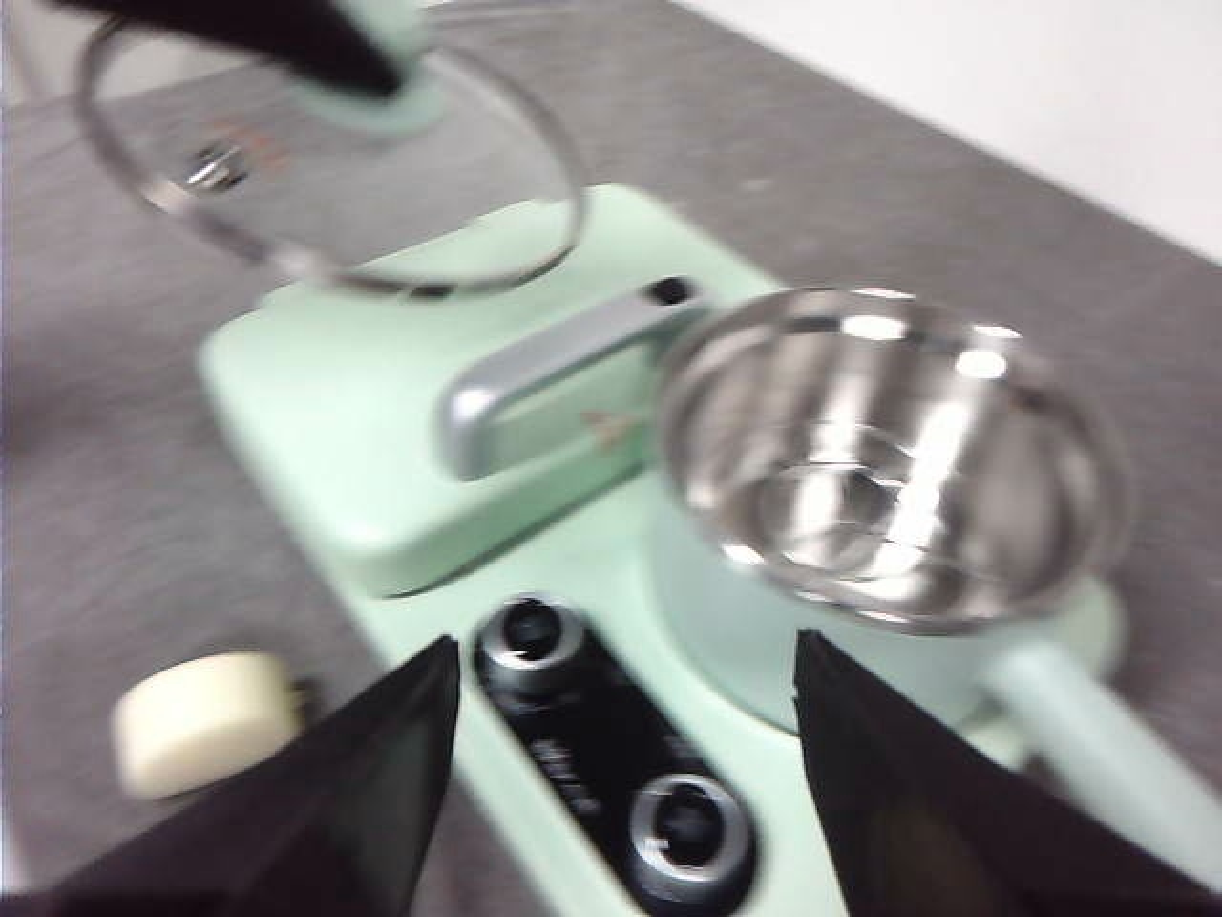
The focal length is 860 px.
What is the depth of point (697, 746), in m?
0.307
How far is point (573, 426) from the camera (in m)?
0.360
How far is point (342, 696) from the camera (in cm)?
37.4
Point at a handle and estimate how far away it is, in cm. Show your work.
Location: (659, 310)
Edges: (441, 448), (673, 277)
Span in pixels = √((673 − 441)² + (448 − 277)²) = 288 px
Real span ≈ 12.4 cm
Depth = focal length × real span ÷ span in pixels = 860 × 12.4 ÷ 288 = 37.0 cm
